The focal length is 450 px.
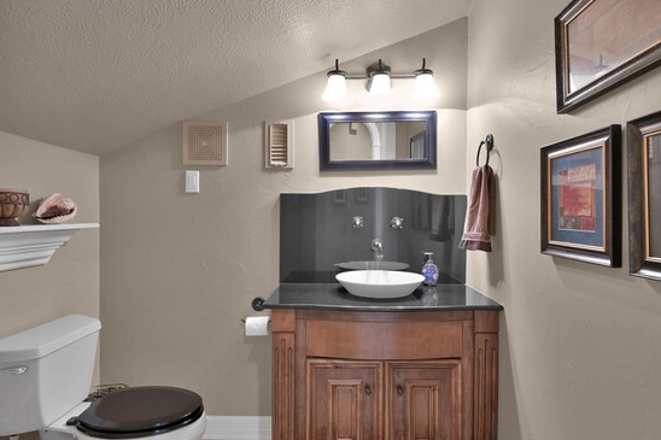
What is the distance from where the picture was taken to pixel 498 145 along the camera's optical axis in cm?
197

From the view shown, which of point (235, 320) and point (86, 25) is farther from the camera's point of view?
point (235, 320)

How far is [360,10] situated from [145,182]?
1471 millimetres

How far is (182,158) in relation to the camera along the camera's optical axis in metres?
2.53

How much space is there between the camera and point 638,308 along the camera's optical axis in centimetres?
104

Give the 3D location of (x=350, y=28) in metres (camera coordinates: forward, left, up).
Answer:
(2.17, -0.10, 0.92)

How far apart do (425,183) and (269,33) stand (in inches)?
44.4

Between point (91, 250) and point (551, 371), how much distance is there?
7.45 ft

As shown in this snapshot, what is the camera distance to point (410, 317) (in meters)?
1.93

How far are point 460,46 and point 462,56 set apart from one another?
55mm

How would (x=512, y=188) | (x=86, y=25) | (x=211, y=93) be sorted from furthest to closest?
(x=211, y=93) → (x=512, y=188) → (x=86, y=25)

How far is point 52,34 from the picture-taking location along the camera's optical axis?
1465mm

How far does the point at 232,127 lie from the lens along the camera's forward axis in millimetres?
2530

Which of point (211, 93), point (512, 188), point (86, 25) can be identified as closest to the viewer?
point (86, 25)

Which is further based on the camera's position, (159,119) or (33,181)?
(159,119)

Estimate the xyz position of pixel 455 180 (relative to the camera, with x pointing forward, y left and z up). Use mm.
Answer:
(2479, -691, 220)

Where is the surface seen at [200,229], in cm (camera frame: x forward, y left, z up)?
(254, 72, -5)

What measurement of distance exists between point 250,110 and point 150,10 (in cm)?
102

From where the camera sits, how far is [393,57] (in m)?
2.49

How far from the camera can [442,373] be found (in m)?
1.94

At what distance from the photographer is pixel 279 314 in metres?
1.98

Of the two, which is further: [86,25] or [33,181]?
[33,181]

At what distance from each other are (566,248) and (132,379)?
232 cm
